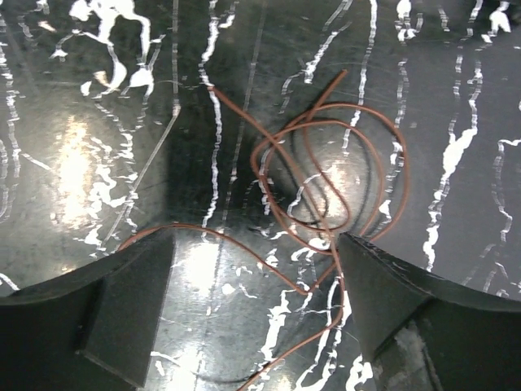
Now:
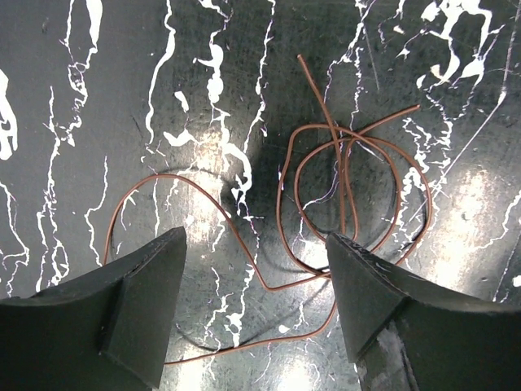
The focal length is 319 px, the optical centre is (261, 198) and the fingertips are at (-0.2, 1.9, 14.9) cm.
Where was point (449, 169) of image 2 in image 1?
[138, 183]
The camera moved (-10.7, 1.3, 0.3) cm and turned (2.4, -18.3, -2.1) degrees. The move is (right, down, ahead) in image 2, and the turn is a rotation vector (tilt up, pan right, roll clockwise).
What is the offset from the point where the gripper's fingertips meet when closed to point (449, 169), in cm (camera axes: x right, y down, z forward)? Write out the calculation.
Same point in image 1: (138, 183)
Lens distortion: small
Without the rotation = (138, 183) rotated by (-2.4, 18.3, 2.1) degrees = (246, 195)
Shift in x = 246 - 449 = -203 px
Pixels from centre = 246 - 261 = -15 px
Depth = (focal length * move right - pixels from centre * move ahead) / shift = (319 * (-10.7) - (-15) * 0.3) / (-203) = (-3413.3 - (-4.5)) / (-203) = -3408.8 / (-203) = 16.8 cm
Right of the camera = (x - centre x) * depth / focal length = (449 - 261) * 16.8 / 319 = 9.9 cm
Down from the camera = (y - centre y) * depth / focal length = (169 - 198) * 16.8 / 319 = -1.5 cm
From the fingertips = (right, down, depth) - fingertips = (9.9, -1.5, 16.8) - (-0.2, 1.9, 14.9) = (10.1, -3.4, 1.9) cm
Is that point where the fingertips would close? no
